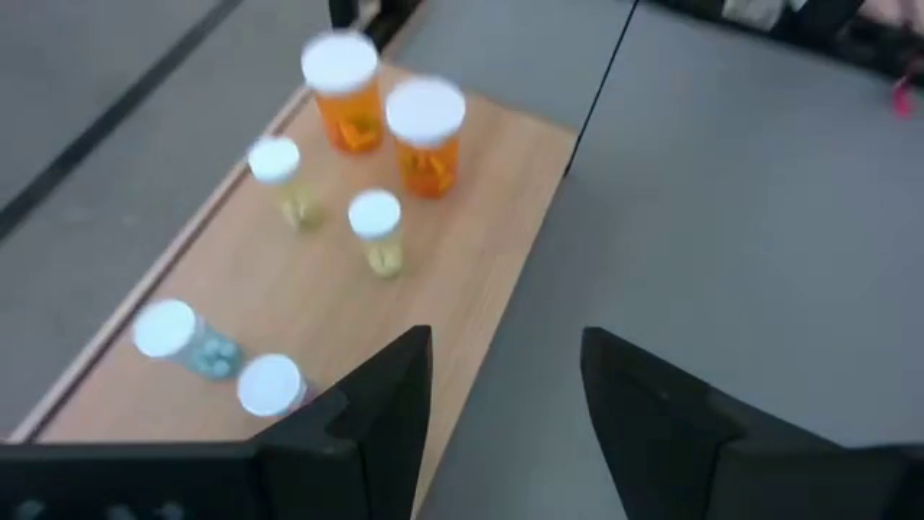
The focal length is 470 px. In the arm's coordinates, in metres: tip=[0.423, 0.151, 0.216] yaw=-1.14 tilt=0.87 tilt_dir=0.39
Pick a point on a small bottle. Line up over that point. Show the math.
Small bottle: pixel (275, 156)
Where the gripper would land: (468, 460)
Offset right in the picture ≈ -0.110 m
Offset up in the picture ≈ 0.136 m
Picture right, in the arm's axes = (cos(yaw), sin(yaw)) = (cos(-1.14), sin(-1.14)) = (0.418, -0.909)
Picture up, in the arm's axes = (-sin(yaw), cos(yaw)) = (0.909, 0.418)
Move = offset right × picture right + offset up × picture up = -0.110 × (0.418, -0.909) + 0.136 × (0.909, 0.418) = (0.078, 0.157) m
New position = tip + move = (0.423, 0.151) + (0.078, 0.157) = (0.501, 0.308) m
Distance to move = √(0.078² + 0.157²) = 0.175 m
Lined up before moving (within 0.02 m)? 0.175 ≥ 0.02, so no
